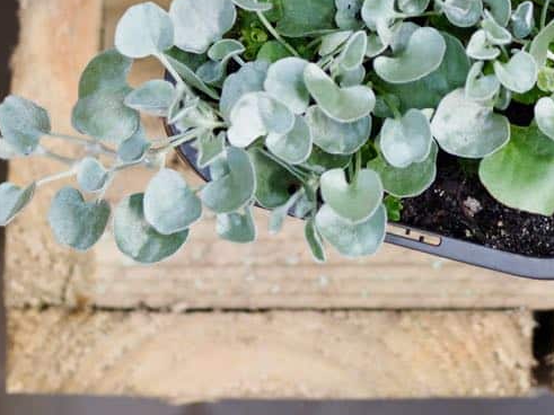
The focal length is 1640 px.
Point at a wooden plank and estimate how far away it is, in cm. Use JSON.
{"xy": [273, 352], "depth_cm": 50.2}
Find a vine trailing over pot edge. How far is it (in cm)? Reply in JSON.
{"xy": [407, 46], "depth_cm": 41.0}
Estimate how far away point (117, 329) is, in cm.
50.3
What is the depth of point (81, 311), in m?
0.51
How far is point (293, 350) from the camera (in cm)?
50.2
